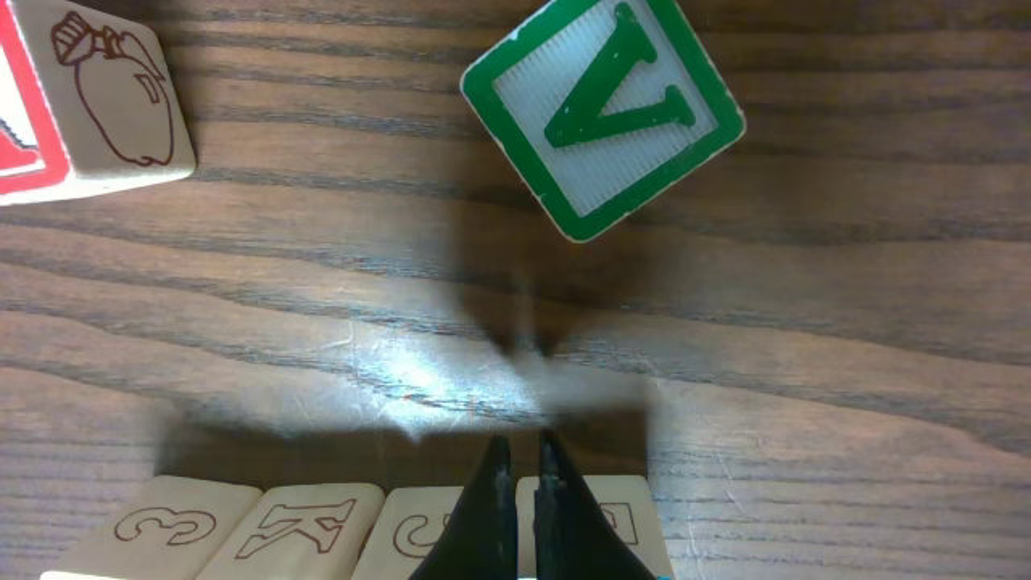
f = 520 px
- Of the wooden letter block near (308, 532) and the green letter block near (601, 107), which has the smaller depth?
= green letter block
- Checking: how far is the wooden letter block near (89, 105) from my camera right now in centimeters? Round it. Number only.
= 8
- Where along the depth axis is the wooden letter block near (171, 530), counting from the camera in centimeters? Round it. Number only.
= 11
